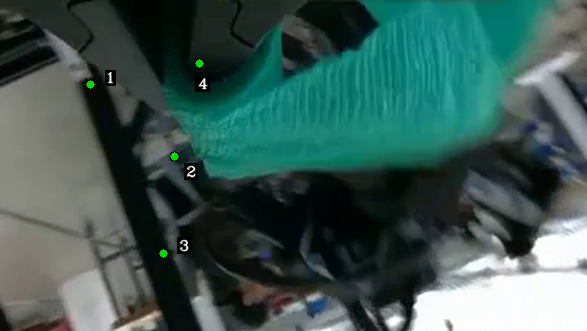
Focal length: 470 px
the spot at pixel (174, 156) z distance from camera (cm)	245.1
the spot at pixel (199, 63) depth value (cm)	7.7
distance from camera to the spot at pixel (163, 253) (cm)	57.6
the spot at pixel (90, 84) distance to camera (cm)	63.3
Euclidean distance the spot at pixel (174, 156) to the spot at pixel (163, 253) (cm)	194.0
